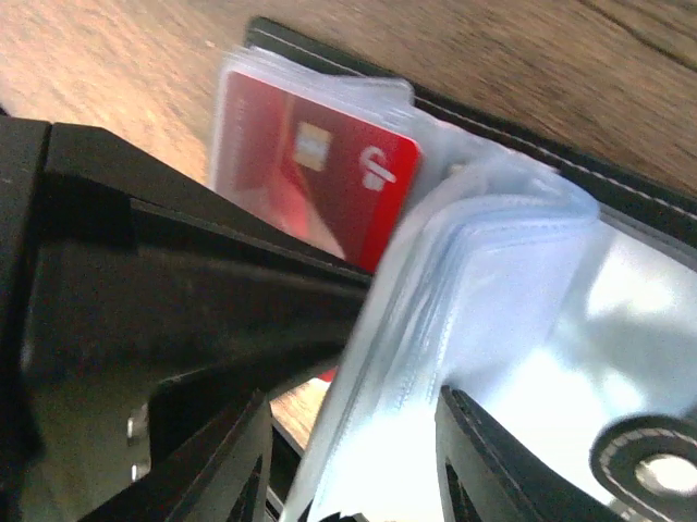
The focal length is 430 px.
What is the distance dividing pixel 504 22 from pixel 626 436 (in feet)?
0.325

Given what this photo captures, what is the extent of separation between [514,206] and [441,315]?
0.028 m

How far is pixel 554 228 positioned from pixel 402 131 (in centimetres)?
4.0

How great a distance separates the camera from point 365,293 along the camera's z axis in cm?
10.2

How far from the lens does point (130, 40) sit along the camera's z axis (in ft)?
0.556

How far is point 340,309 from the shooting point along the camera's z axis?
0.094m

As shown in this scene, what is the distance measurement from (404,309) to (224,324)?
0.132 ft

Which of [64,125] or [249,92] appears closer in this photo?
[64,125]

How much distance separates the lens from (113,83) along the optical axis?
185 millimetres

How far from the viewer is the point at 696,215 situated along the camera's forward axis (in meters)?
0.079

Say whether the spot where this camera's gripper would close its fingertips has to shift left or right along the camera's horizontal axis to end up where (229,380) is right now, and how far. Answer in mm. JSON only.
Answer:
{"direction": "left", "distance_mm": 29}

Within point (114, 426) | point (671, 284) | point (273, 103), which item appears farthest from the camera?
point (273, 103)

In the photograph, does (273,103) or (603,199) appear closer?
(603,199)

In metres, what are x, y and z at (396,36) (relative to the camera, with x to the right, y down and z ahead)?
(0.013, -0.056, 0.106)

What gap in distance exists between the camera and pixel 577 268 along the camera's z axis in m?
0.094

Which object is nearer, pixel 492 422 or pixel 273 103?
pixel 492 422

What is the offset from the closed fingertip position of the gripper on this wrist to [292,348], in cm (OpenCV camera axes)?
(-1.4, -1.4, 0.5)

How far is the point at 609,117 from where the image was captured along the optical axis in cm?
8.5

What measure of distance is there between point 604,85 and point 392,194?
0.160 ft

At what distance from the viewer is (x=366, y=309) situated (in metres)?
0.096

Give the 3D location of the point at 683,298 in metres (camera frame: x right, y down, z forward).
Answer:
(0.067, 0.008, 0.084)

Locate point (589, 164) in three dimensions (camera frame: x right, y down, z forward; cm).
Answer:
(5.0, -2.0, 8.7)

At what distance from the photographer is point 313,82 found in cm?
10.7

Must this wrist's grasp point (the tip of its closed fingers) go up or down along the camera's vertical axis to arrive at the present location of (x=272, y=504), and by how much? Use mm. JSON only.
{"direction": "down", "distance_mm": 89}

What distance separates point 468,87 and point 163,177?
0.233 ft

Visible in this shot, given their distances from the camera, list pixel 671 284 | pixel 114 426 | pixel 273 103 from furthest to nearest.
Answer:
pixel 273 103 > pixel 671 284 > pixel 114 426

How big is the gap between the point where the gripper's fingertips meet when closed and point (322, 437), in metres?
0.009
